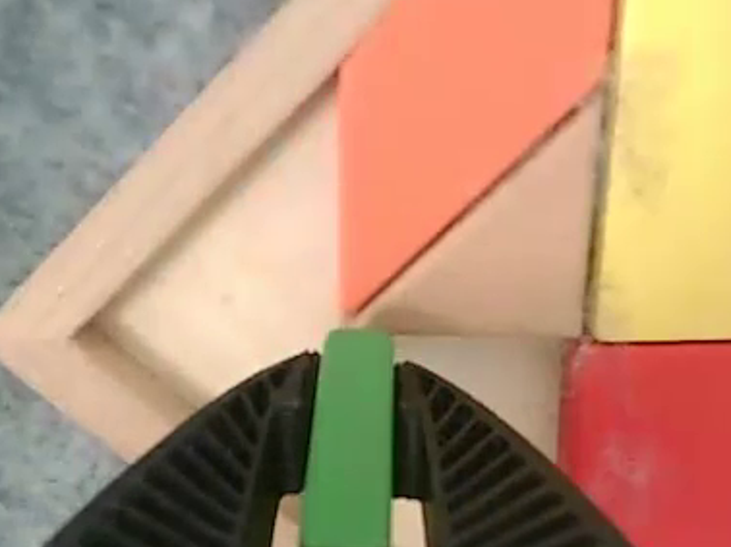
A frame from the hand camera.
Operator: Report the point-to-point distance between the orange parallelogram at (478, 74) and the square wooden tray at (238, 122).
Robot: 1.3 inches
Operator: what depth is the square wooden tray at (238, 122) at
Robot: 4.6 inches
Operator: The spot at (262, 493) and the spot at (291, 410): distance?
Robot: 0.4 inches
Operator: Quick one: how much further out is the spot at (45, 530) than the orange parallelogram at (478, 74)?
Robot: 1.3 inches
